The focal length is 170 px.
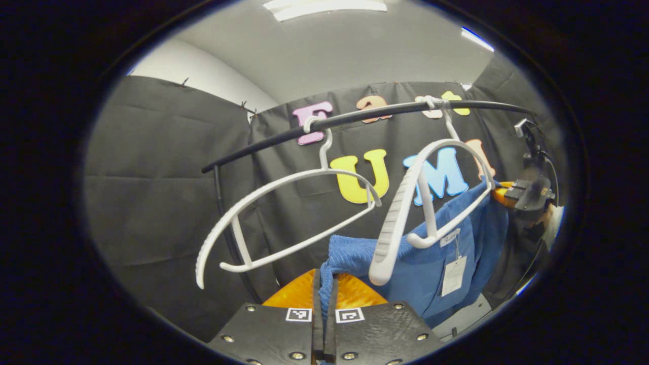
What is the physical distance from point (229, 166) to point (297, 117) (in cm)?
57.6

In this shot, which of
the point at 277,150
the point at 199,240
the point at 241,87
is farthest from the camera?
the point at 241,87

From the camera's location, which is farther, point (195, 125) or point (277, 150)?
point (277, 150)

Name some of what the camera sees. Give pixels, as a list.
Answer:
- blue ribbed garment [446, 258]
- black rail [365, 115]
- white hanger [405, 213]

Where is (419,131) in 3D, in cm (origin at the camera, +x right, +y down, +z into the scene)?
(55.0, -35.0, 77.2)

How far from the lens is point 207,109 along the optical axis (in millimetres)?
738

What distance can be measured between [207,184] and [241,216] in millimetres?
287

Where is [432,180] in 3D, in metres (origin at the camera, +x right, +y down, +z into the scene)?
(0.545, -0.024, 0.683)

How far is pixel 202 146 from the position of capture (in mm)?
688

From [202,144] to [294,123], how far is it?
0.621 meters

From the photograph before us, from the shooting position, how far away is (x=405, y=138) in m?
0.794

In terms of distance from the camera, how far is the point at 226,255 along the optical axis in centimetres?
65.2

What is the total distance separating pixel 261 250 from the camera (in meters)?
0.817

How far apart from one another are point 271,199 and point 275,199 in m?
0.027

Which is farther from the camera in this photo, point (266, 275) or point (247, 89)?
point (247, 89)

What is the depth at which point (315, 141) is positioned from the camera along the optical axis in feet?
3.077

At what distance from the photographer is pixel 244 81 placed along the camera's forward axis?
1.521 m

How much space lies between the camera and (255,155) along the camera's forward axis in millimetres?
1007
